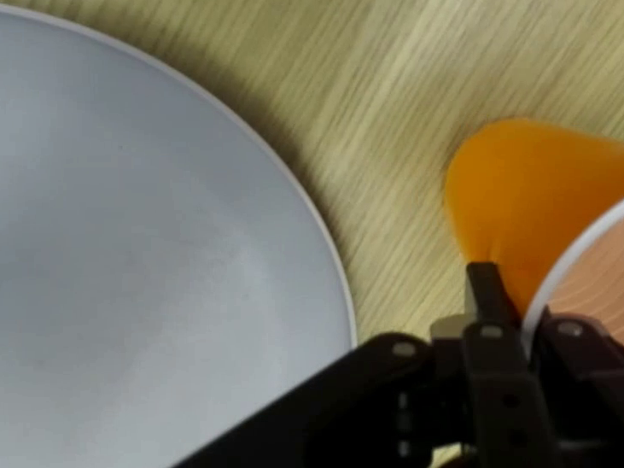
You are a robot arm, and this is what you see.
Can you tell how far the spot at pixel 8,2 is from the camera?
0.218 meters
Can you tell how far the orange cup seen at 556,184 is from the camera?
0.152 meters
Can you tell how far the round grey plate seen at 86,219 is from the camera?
0.242 meters
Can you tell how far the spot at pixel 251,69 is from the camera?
0.227 meters
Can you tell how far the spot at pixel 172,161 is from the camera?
0.234 meters
